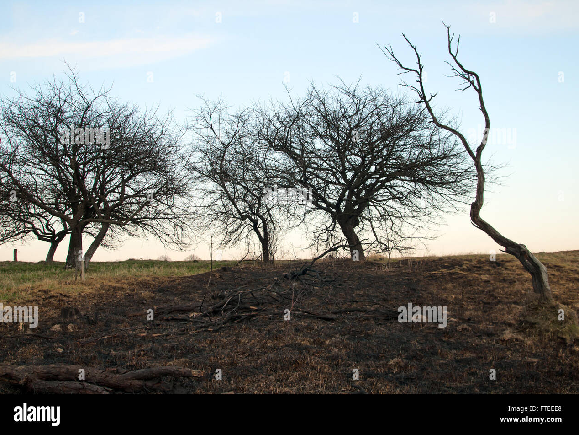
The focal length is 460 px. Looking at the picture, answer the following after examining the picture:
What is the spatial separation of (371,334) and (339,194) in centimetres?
1150

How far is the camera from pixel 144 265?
25703 millimetres

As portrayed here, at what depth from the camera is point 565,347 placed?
883cm

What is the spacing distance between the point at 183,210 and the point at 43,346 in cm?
1390

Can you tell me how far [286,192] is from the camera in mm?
20578

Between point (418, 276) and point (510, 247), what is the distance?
229 inches

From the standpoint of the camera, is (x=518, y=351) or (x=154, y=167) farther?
(x=154, y=167)

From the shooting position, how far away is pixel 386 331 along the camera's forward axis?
9.82m

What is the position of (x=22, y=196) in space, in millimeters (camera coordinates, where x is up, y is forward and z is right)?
(903, 19441, -11221)

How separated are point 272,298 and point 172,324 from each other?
289cm

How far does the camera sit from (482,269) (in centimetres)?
1656

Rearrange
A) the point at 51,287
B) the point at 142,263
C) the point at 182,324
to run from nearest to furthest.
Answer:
1. the point at 182,324
2. the point at 51,287
3. the point at 142,263

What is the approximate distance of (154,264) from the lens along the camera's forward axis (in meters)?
26.6

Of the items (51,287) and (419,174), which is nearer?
(51,287)

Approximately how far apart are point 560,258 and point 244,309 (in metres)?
13.5

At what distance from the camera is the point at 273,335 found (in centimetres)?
933

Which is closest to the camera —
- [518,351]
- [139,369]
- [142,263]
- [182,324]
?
[139,369]

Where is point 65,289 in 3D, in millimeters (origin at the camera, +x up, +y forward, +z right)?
(-2280, 14621, -7079)

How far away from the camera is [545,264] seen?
665 inches

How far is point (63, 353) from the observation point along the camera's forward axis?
27.7 feet

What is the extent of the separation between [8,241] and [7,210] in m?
3.34

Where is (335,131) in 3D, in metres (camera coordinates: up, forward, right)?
(3.72, 19.99, 2.00)
